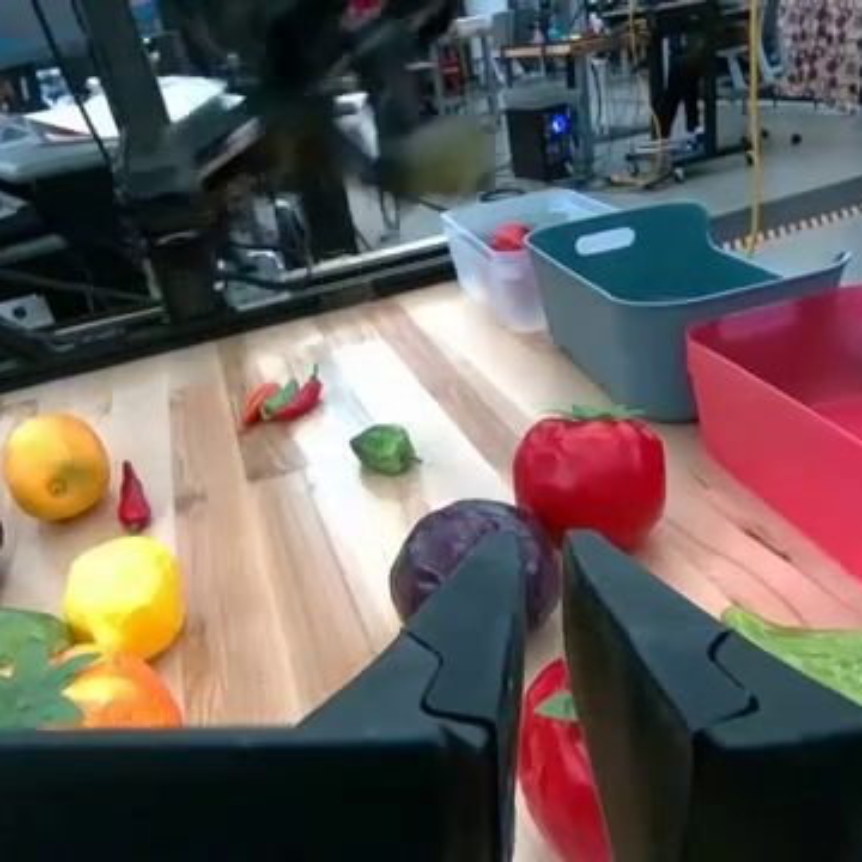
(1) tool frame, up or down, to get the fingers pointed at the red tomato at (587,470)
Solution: Down
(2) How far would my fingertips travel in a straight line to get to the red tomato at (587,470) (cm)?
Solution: 22 cm
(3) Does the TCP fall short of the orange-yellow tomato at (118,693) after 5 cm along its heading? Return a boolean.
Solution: True
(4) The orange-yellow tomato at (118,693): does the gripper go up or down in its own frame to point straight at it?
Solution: Down
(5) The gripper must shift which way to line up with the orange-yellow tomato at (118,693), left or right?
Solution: Left
